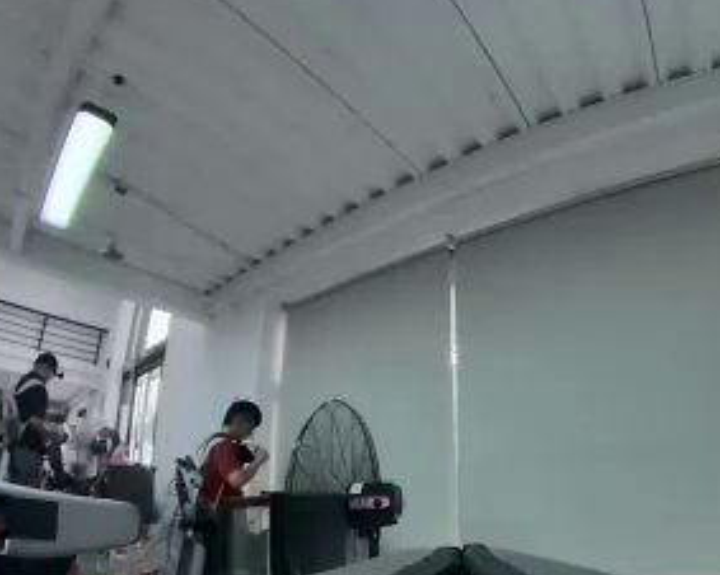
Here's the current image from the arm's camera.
<question>How far is the surface at column 357, row 471 from me, looking through this camera?</question>
<answer>I'd estimate 267 centimeters.</answer>
<question>Depth check: is the surface at column 321, row 255 in front of the surface at column 492, row 466 from the camera's point of view?</question>
<answer>Nope</answer>
<question>Is the surface at column 517, row 324 in front of the surface at column 309, row 344, as seen from the camera?</question>
<answer>Yep</answer>
<question>Quick sanity check: the surface at column 398, row 293 more than 690 centimeters out from the camera?</question>
<answer>Nope</answer>
